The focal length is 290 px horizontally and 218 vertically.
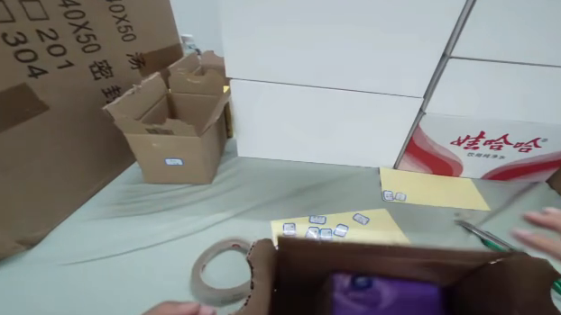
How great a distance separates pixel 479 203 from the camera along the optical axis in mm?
501

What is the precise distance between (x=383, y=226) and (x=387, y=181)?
150 millimetres

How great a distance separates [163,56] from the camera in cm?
65.9

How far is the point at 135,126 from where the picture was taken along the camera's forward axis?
45.4cm

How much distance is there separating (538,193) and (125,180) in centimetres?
82.2

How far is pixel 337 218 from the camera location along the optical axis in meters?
0.472

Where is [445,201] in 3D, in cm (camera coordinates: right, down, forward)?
(32.2, 11.4, 51.2)

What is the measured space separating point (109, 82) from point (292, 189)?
393 millimetres

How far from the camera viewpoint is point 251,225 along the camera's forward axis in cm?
46.5

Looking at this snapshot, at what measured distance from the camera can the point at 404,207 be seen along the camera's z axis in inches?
19.63

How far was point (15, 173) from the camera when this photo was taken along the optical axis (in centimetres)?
39.6

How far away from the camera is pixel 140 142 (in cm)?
48.6

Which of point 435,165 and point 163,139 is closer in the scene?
point 163,139

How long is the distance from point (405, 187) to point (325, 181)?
0.544 feet

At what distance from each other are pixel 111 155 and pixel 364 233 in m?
0.481

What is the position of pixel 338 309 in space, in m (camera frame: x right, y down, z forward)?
(0.055, 0.185, 0.254)

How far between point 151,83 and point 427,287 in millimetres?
589

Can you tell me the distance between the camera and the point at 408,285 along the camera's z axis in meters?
0.275

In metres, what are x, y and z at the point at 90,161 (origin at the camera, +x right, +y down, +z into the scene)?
(-0.301, 0.009, 0.518)
